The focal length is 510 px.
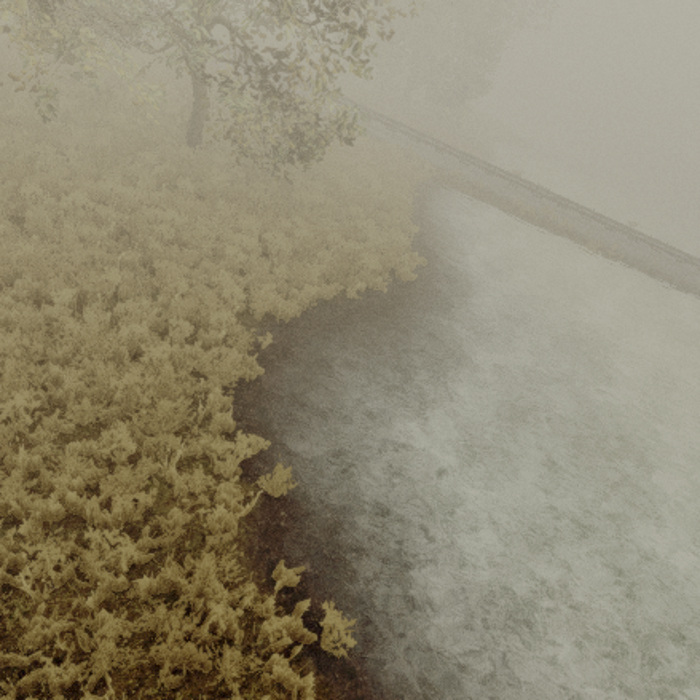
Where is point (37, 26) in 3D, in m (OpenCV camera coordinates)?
(-6.05, -6.26, 11.09)

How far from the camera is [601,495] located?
9.85m

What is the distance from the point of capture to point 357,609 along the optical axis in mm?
6172

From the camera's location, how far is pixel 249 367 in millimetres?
9272

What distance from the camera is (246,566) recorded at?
20.2 feet

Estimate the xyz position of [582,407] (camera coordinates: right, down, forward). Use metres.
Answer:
(5.93, 1.48, 12.45)

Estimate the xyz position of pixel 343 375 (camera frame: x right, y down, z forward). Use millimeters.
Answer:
(-87, 540, 10111)

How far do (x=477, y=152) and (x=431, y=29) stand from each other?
23.7 ft

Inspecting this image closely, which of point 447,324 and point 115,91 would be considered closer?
point 447,324

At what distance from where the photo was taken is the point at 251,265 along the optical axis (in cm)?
1180

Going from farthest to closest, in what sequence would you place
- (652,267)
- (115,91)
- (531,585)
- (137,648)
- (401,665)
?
(652,267) > (115,91) > (531,585) > (401,665) > (137,648)

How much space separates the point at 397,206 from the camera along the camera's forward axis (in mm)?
18443

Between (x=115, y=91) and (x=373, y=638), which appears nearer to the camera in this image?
(x=373, y=638)

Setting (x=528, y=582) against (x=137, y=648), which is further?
(x=528, y=582)

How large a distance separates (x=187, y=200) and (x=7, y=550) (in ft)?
33.4

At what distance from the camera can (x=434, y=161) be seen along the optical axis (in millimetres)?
26242

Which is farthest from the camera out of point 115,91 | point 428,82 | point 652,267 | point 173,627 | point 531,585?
point 428,82

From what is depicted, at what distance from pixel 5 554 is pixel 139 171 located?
10497 millimetres

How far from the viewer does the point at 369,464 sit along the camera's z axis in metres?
8.38

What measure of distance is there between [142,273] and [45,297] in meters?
1.88

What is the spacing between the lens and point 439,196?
76.3 feet

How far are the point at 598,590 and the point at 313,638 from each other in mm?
5166
